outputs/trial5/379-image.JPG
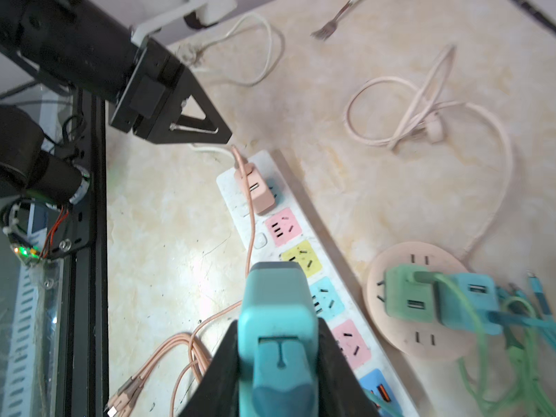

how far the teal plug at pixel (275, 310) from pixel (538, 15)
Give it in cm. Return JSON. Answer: {"value_cm": 57.7}
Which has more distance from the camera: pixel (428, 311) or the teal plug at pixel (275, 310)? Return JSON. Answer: {"value": "pixel (428, 311)"}
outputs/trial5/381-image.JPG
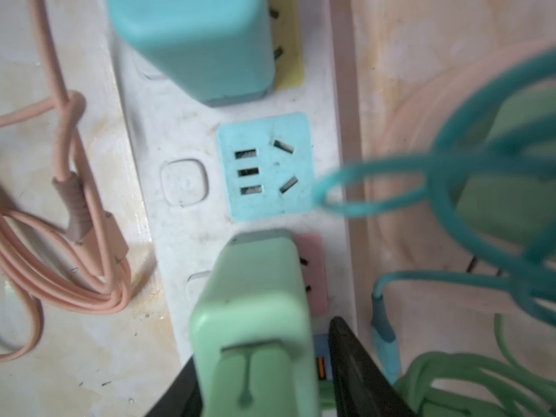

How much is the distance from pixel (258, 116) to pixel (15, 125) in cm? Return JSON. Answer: {"value_cm": 12.2}
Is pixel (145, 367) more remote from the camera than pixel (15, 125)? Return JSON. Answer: {"value": true}
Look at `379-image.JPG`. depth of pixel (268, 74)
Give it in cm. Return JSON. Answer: {"value_cm": 39.0}
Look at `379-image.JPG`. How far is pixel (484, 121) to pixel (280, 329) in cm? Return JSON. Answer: {"value_cm": 38.3}
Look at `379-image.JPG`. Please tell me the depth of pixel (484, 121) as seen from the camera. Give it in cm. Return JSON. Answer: {"value_cm": 30.2}
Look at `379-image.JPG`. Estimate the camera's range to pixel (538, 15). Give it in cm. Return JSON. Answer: {"value_cm": 34.9}
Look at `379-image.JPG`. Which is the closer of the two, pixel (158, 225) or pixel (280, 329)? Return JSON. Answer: {"value": "pixel (280, 329)"}
